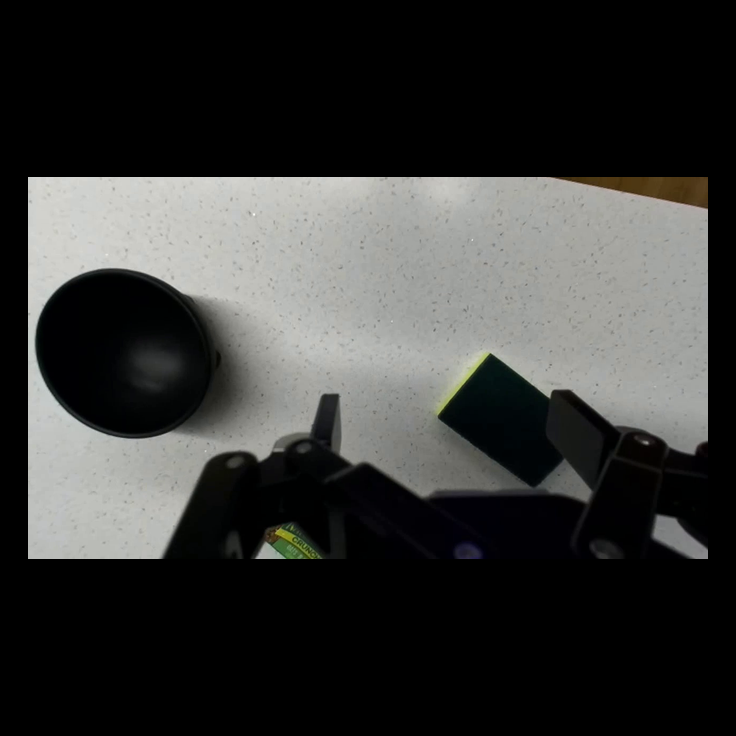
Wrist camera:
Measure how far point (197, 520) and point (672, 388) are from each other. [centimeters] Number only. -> 39.2
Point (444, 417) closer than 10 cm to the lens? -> no
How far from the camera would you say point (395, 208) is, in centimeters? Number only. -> 30.7
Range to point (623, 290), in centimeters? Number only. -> 31.9
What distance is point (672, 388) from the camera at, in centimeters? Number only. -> 33.7
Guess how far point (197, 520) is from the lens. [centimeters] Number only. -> 8.4
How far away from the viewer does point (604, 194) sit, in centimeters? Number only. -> 30.4
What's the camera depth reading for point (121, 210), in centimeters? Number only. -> 30.9
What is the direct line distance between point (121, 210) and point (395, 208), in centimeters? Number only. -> 21.8
